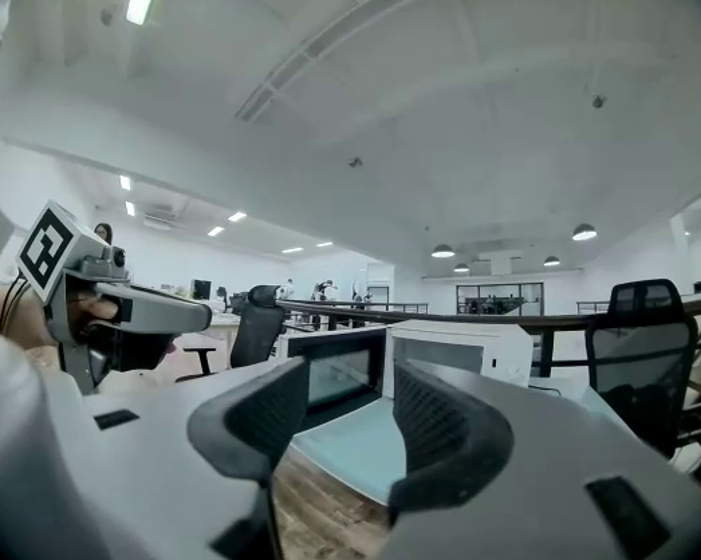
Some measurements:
From where the camera sits, does the surface at [477, 200] lie nearer than the surface at [432, 212]? Yes or no?

yes

Could you estimate how far the surface at [373, 94] is from the camera?

1.93 meters.

From where this photo was taken, how far away is the surface at [318, 170]?

Around 3.08 meters.

